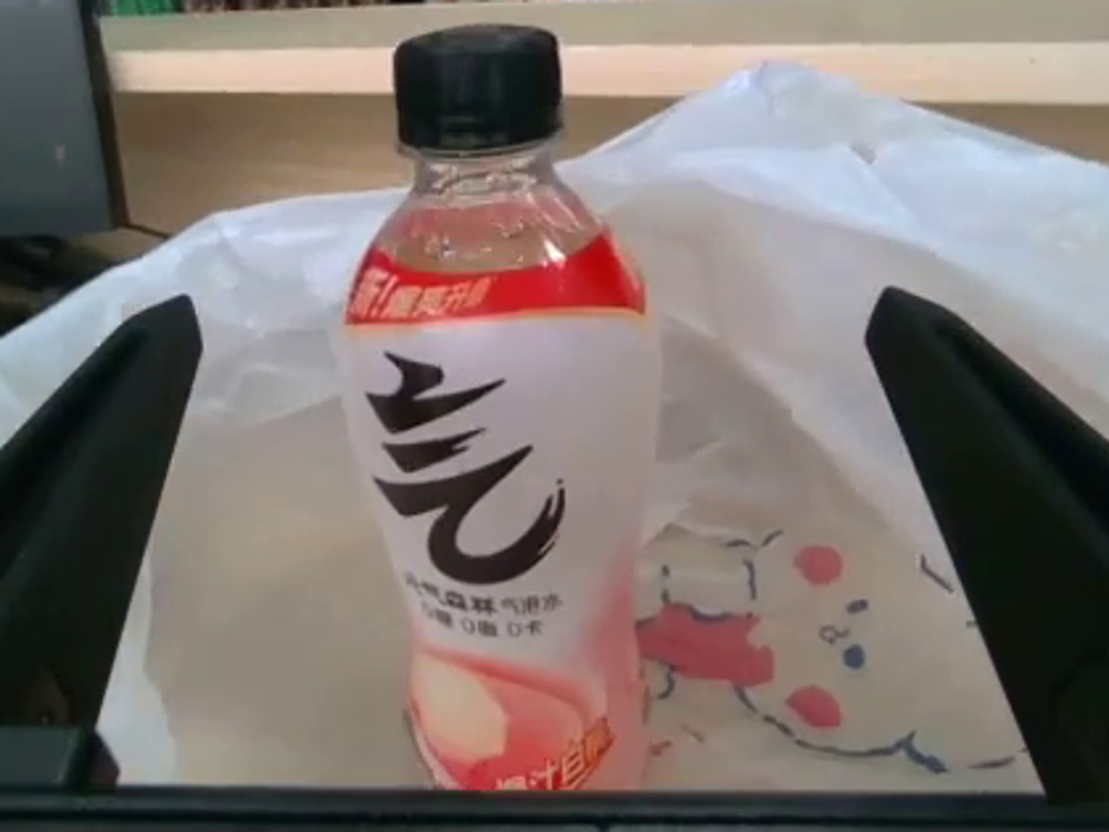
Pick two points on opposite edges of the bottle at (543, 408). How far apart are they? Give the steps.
True size ≈ 6.0 cm
Edges: (344, 408), (656, 408)
Size in the image = 656 - 344 = 312 px
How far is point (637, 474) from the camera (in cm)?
17.2
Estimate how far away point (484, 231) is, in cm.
15.1
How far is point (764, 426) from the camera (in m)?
0.296
